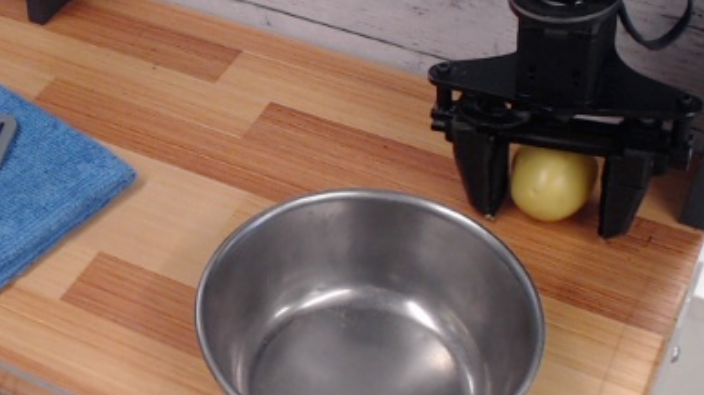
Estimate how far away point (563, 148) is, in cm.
44.5
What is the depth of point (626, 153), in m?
0.422
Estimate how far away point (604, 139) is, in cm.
43.3
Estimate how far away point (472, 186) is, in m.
0.468
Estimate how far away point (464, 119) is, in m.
0.448
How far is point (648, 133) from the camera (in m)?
0.422
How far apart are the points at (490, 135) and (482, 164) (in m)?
0.014
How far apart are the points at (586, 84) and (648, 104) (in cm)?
2.6
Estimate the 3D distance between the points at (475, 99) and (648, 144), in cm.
6.9
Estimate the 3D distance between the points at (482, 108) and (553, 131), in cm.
2.9
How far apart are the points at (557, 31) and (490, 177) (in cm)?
8.8
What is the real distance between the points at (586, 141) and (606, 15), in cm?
6.4
